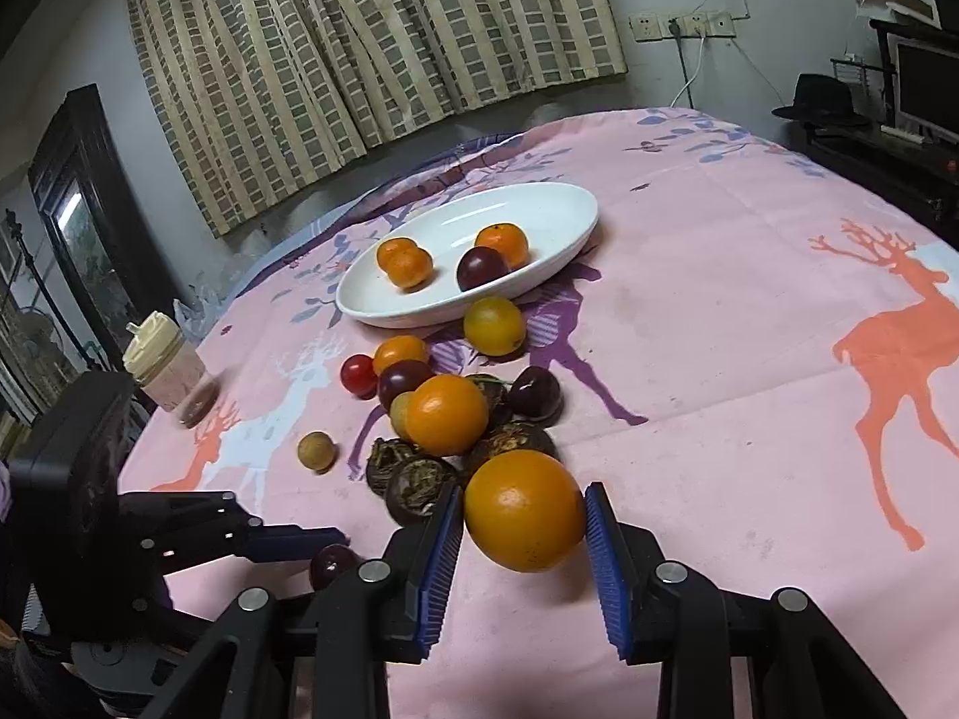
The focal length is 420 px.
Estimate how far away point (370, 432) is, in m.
0.252
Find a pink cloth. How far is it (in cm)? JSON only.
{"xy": [717, 354], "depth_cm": 20.8}
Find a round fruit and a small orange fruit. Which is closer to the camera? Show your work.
Round fruit: pixel (523, 503), depth ≈ 10.7 cm
Small orange fruit: pixel (400, 348), depth ≈ 26.0 cm
Depths: 10.7 < 26.0
Closer to the camera: round fruit
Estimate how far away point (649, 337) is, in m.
0.236
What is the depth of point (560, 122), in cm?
64.0
